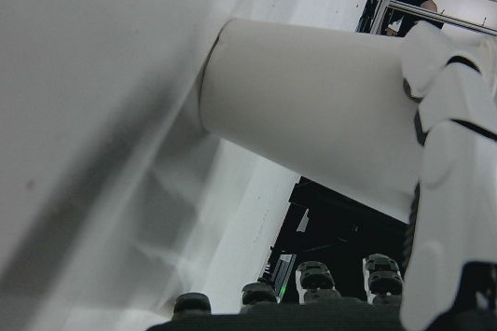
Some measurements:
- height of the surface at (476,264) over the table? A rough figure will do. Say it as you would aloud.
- Eight centimetres.
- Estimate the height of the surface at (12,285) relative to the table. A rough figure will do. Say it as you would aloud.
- Zero centimetres.
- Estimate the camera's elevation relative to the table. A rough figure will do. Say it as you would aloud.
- Five centimetres.
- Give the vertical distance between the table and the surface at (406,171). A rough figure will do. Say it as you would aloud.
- Seven centimetres.
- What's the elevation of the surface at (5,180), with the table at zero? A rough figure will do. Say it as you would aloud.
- Zero centimetres.
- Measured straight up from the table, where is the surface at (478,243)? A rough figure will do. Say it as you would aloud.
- Eight centimetres.
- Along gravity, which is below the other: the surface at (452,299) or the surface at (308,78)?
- The surface at (308,78).
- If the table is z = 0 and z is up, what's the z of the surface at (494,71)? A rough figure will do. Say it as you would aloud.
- Eight centimetres.
